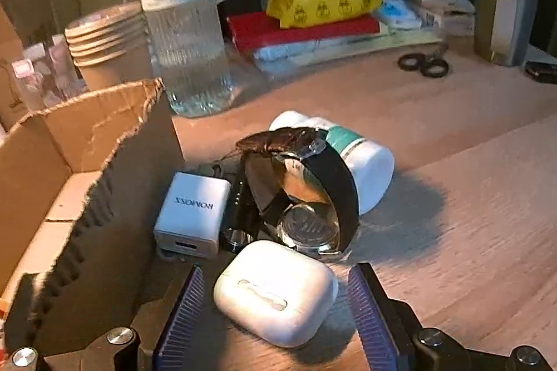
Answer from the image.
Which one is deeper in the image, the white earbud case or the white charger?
Probably the white charger.
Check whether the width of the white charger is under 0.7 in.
No
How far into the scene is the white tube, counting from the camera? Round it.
It's roughly 7 in from the lens.
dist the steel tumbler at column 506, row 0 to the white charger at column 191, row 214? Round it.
Looks like 15 in.
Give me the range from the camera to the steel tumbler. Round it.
11 in.
